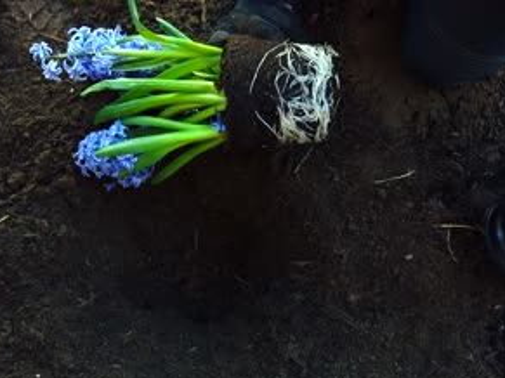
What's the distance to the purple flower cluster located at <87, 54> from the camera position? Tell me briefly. 87.2 centimetres.
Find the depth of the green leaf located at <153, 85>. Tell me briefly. About 85.0 centimetres from the camera.
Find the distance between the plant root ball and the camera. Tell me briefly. The camera is 80.5 centimetres from the plant root ball.
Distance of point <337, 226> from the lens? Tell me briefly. It's 90.8 centimetres away.
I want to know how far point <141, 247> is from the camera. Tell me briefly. That's 91.2 centimetres.
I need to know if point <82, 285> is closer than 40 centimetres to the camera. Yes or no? No.
